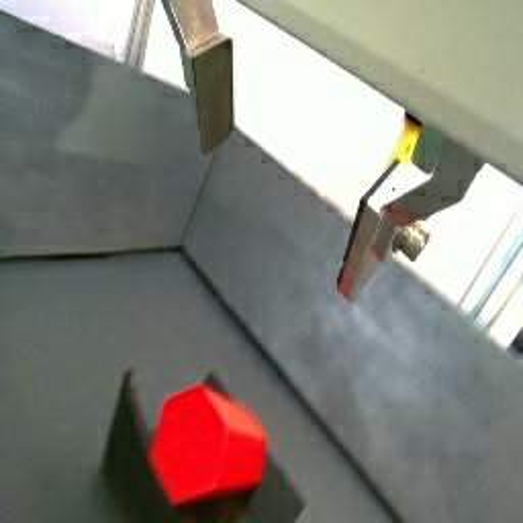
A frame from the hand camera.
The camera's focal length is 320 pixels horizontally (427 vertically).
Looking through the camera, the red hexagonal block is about 7.2 inches away.
